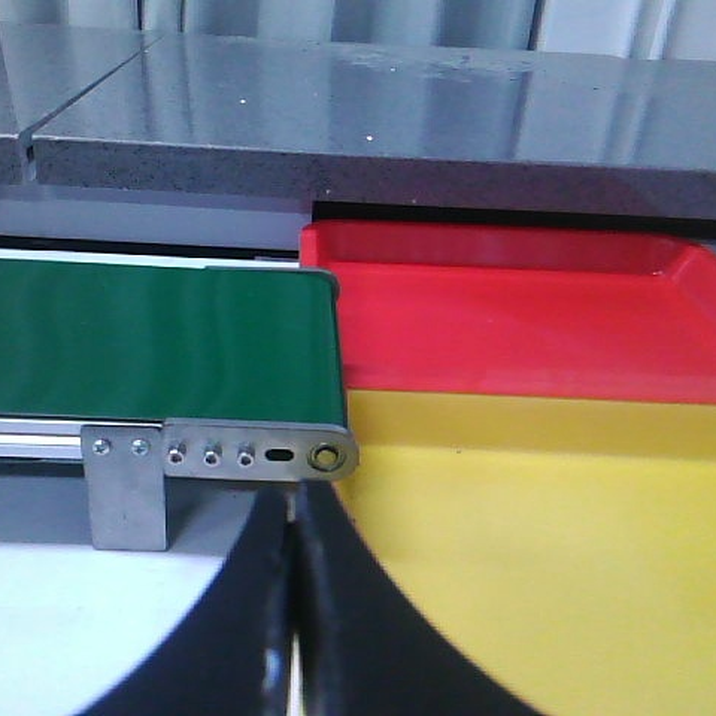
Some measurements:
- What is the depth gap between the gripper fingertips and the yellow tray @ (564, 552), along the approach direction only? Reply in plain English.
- The yellow tray @ (564, 552): 18.6 cm.
